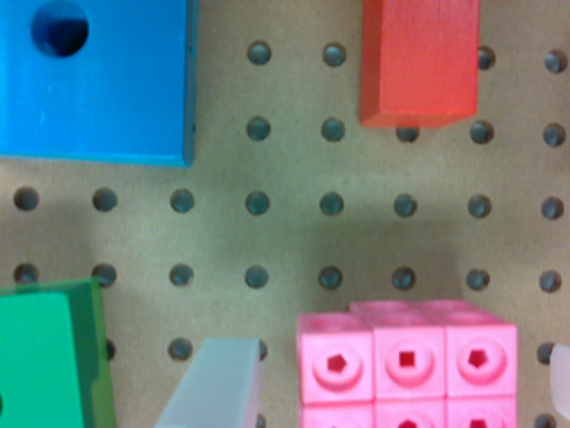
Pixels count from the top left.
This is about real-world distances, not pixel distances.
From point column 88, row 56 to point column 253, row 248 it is 78 mm.
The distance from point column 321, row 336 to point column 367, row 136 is 73 mm.
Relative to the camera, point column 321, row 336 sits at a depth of 147 mm.
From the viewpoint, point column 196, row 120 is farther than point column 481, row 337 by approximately 34 mm.
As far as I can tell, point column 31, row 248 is 182 mm from the camera.
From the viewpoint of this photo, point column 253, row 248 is 185 mm away.
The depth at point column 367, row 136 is 186 mm.
